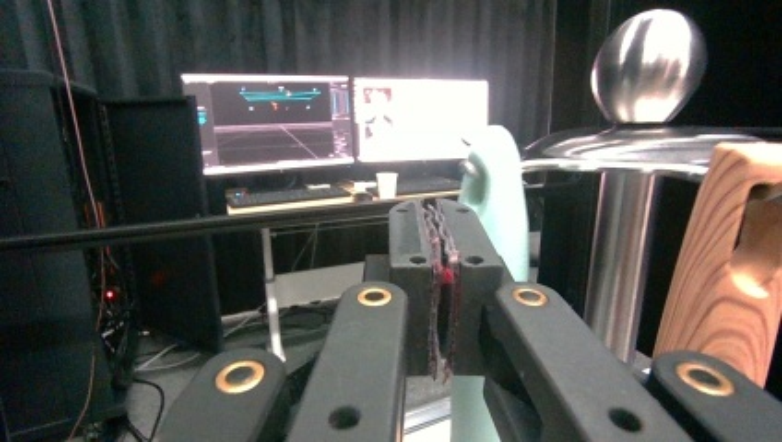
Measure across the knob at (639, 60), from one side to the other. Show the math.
Physical size ≈ 3.2 cm
Edge pixels: (613, 34), (683, 104)
Size in pixels = √((683 - 613)² + (104 - 34)²) = 99 px
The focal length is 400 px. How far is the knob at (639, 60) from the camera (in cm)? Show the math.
Depth = focal length · physical size / size in pixels = 400 · 3.2 / 99 = 12.9 cm
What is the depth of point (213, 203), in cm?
162.2
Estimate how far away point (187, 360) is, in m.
1.77
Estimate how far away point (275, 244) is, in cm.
191.2
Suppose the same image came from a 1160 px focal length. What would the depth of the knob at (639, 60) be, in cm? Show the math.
Depth = focal length · physical size / size in pixels = 1160 · 3.2 / 99 = 37.5 cm
